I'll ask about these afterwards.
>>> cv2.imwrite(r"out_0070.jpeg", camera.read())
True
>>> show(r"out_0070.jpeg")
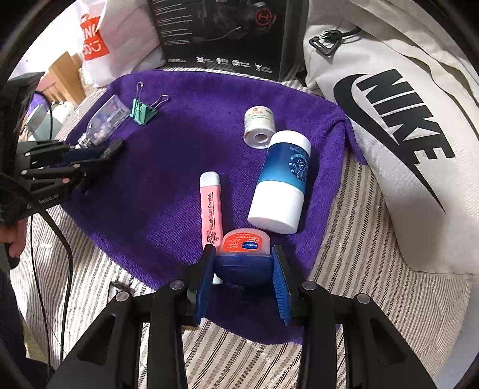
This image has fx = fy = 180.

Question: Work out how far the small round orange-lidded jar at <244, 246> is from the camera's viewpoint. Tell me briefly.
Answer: The depth is 11 centimeters.

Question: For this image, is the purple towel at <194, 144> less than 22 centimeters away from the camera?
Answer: yes

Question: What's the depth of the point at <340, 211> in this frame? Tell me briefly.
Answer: It's about 15 centimeters away.

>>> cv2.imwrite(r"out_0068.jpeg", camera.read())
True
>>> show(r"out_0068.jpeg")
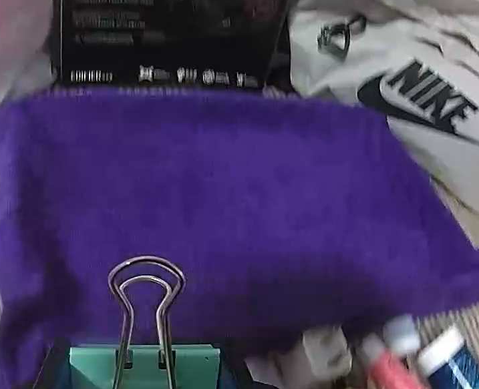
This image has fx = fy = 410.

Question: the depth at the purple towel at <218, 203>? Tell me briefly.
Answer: Somewhere near 29 centimeters.

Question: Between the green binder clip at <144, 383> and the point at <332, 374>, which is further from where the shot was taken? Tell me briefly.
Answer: The point at <332, 374> sits farther back.

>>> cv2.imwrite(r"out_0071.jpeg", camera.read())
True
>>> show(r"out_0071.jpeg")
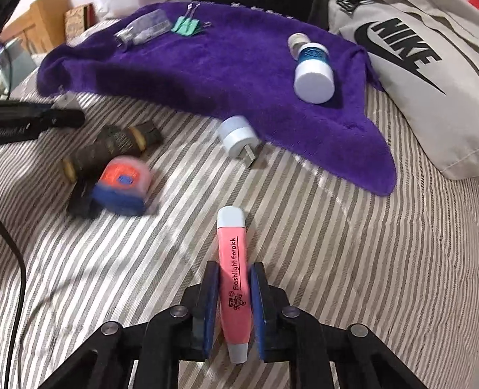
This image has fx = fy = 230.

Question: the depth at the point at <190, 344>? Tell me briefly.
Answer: The depth is 6 centimeters.

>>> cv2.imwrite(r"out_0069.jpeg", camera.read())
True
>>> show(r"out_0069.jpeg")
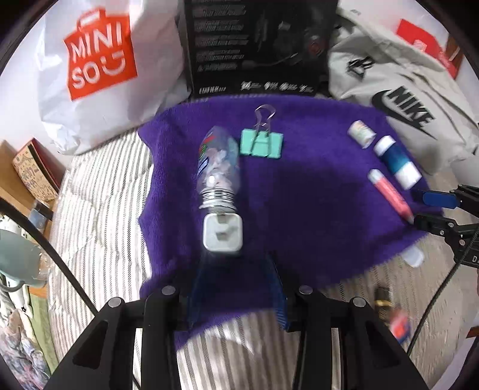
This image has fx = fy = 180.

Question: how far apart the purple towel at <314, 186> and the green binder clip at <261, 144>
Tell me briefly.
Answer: Straight line: 7 centimeters.

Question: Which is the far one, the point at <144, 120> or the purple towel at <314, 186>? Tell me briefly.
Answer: The point at <144, 120>, I'd say.

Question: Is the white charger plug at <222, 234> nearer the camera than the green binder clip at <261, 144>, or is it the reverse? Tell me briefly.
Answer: The closer one is the white charger plug.

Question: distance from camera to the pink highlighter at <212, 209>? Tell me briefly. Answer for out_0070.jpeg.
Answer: Close to 14 centimeters.

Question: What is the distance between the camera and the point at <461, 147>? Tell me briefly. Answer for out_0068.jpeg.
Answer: I'd say 37 centimeters.

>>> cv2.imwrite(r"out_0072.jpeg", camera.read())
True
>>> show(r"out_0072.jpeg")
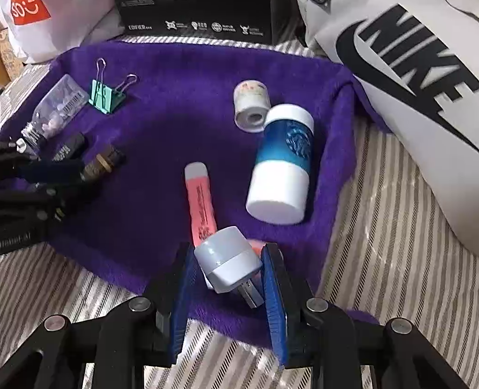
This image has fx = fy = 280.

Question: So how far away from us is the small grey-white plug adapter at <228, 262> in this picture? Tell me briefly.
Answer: Roughly 11 centimeters from the viewpoint.

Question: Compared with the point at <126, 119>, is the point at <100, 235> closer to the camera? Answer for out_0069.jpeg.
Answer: yes

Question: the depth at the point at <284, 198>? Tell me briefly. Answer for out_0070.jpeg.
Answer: 11 centimeters.

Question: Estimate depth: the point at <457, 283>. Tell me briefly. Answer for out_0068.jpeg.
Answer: I'd estimate 26 centimeters.

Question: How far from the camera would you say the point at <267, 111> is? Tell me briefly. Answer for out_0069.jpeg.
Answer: That's 20 centimeters.

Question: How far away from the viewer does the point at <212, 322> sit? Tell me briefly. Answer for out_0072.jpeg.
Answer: Maybe 13 centimeters.

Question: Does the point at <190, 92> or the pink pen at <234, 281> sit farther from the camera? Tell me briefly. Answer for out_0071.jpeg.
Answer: The point at <190, 92> is more distant.

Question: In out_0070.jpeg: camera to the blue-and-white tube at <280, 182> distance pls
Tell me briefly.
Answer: Around 12 centimeters.

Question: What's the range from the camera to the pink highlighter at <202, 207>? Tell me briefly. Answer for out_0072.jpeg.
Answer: Roughly 18 centimeters.

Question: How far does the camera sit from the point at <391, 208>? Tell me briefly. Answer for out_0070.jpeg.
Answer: Close to 13 centimeters.

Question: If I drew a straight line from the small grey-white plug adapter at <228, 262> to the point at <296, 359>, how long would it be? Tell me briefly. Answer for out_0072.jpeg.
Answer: Around 5 centimeters.

